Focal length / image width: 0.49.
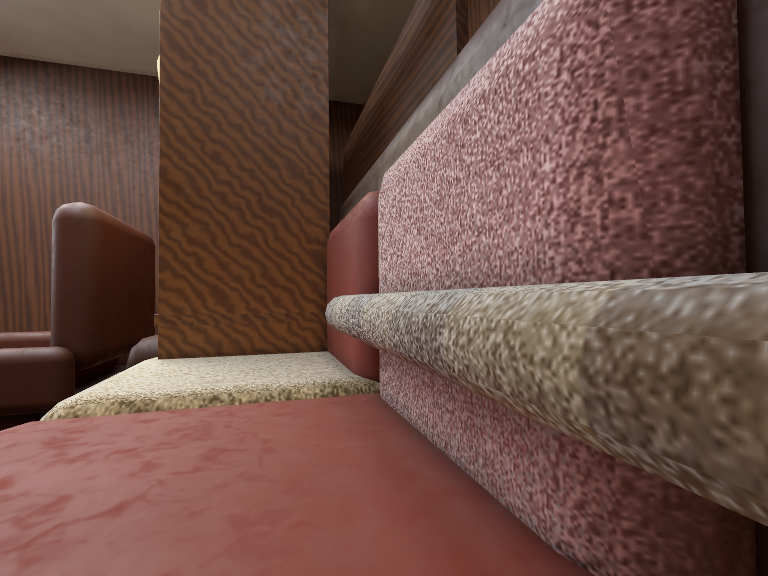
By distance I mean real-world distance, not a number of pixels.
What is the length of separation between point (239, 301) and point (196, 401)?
0.489 meters

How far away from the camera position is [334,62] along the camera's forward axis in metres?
3.029

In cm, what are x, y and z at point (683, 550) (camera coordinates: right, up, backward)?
(15.4, -13.5, -20.0)

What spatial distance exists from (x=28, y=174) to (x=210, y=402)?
11.254 feet

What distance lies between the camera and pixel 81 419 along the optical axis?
1.761 ft

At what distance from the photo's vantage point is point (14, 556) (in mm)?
249

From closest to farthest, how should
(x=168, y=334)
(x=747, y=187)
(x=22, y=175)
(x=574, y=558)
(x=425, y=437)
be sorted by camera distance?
(x=747, y=187)
(x=574, y=558)
(x=425, y=437)
(x=168, y=334)
(x=22, y=175)

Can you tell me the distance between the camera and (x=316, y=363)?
984 mm

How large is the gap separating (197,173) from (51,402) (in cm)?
91.5

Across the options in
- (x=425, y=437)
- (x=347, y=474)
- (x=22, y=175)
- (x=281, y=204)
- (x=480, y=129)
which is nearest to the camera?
(x=480, y=129)

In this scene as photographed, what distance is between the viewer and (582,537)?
23.1 centimetres

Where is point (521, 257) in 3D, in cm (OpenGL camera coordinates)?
(9.9, 2.2, -27.9)

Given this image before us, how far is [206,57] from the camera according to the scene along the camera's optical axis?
1131 mm

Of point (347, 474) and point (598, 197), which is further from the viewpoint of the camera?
point (347, 474)

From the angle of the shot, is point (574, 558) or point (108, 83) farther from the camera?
point (108, 83)

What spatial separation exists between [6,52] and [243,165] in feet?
10.627

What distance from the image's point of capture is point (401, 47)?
1.928m

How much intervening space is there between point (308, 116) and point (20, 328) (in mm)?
3099

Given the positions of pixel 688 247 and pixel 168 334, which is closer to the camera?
pixel 688 247

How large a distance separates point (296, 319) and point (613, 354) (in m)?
1.114

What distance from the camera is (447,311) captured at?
0.822 feet

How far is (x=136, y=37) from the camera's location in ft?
8.921

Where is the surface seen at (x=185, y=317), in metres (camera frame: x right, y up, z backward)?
(-0.561, -0.083, -1.096)
